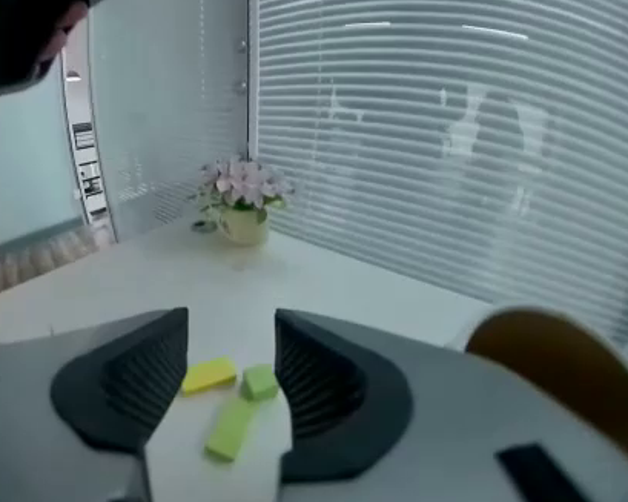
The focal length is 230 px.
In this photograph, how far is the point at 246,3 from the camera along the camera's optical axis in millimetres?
322

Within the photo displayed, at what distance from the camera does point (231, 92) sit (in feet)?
1.482

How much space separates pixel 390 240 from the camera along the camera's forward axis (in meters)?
0.501

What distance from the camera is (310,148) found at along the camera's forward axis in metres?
0.465

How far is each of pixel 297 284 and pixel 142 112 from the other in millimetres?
829

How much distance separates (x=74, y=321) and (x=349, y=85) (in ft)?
2.084

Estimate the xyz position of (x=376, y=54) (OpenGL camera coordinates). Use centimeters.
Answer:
(13.7, 33.5, -33.2)

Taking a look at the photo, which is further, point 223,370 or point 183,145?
point 183,145

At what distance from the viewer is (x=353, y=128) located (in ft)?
1.369

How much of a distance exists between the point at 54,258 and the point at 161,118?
164.9 cm

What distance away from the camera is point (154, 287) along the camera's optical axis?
34.9 centimetres

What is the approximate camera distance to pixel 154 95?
535 millimetres

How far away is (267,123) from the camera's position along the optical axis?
466 millimetres

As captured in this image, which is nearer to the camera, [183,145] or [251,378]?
[251,378]

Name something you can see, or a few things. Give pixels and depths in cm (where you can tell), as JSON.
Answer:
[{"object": "yellow block", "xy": [209, 379], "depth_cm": 24.1}, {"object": "container", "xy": [570, 386]}, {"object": "long green block", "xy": [232, 429]}, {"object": "small green block", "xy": [258, 386], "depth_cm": 24.0}]

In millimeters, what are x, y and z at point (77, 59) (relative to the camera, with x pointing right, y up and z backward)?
(-1863, 1526, -810)

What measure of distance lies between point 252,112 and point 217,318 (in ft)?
1.458

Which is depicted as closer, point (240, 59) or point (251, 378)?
point (251, 378)
